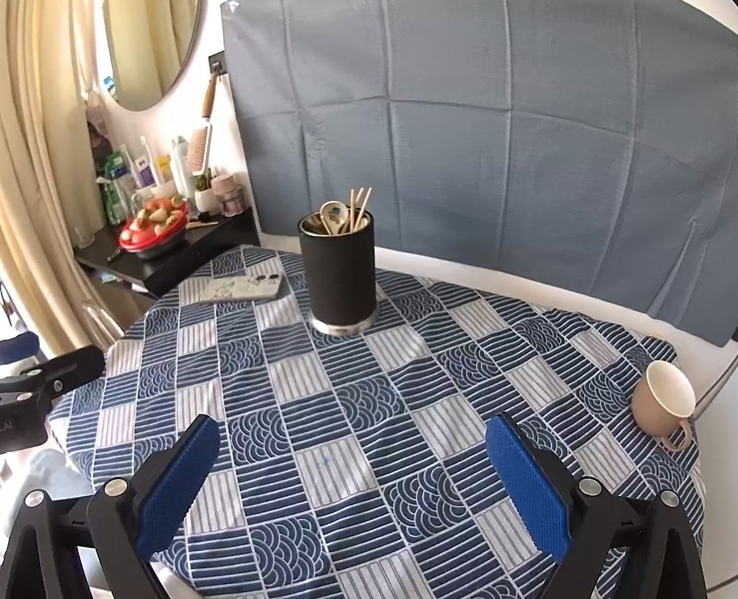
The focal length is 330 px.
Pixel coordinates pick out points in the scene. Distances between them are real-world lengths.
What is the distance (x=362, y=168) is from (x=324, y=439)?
0.480 metres

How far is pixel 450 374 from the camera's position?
427mm

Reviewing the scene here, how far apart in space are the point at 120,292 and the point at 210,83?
83.8 cm

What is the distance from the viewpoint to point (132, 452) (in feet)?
1.061

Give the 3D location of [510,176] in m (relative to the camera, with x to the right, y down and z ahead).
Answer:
(0.234, -0.205, 0.492)

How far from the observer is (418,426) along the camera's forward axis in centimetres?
36.7

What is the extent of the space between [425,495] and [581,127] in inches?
21.56

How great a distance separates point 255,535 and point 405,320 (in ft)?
1.223

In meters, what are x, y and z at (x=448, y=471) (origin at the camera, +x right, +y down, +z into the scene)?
(0.088, 0.182, 0.317)

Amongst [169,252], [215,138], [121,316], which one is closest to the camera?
[169,252]

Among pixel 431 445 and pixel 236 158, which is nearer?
pixel 431 445

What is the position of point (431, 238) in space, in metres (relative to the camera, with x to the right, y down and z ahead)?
(0.121, -0.119, 0.631)

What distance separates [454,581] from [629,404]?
335 millimetres

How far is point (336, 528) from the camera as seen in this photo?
0.885 ft

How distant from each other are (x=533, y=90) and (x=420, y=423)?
506 mm

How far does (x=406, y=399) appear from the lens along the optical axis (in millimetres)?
398

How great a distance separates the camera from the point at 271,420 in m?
0.378

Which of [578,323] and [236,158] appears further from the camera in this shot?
[236,158]

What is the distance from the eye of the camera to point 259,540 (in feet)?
0.838

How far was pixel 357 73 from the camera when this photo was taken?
0.492 meters

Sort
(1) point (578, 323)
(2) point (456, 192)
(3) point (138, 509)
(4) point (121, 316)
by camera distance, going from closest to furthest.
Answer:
1. (3) point (138, 509)
2. (1) point (578, 323)
3. (2) point (456, 192)
4. (4) point (121, 316)

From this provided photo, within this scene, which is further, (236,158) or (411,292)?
(236,158)

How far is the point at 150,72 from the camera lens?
64.4 cm
